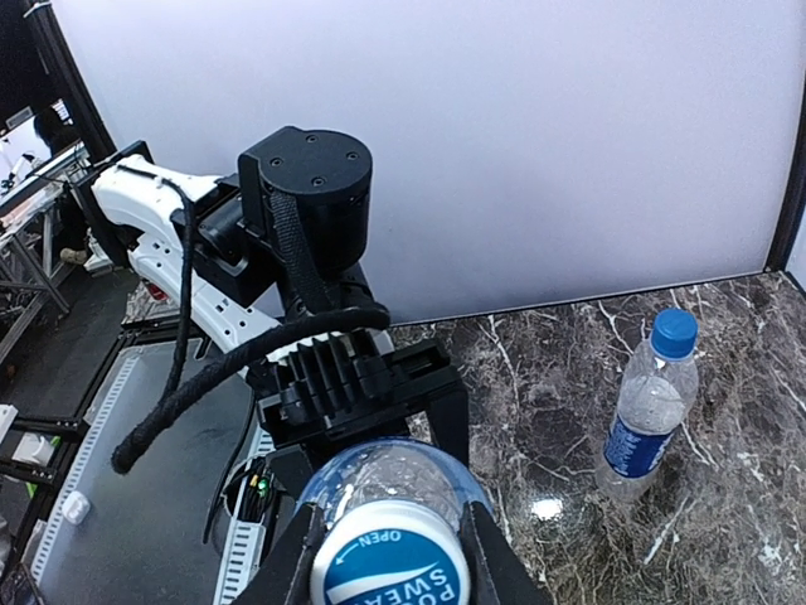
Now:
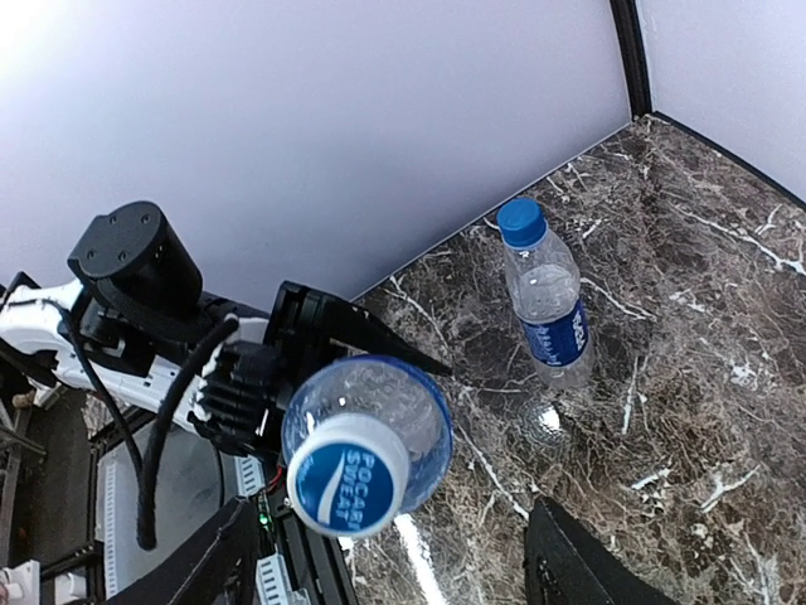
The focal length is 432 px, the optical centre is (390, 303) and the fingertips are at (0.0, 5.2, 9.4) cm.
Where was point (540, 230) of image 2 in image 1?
[688, 349]
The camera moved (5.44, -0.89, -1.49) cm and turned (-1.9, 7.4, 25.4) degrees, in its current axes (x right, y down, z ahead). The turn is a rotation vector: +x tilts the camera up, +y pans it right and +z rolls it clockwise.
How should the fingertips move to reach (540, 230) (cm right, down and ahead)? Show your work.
In image 1: (688, 349)
Lens distortion: too large to triangulate
Estimated depth ≈ 26.2 cm
Right of the camera ≈ 9.6 cm
Down from the camera ≈ -4.7 cm
Offset = (right, down, depth) - fingertips = (9.6, -4.7, 26.2) - (0.0, 5.2, 9.4) = (9.6, -9.9, 16.8) cm
Between the fingers? no
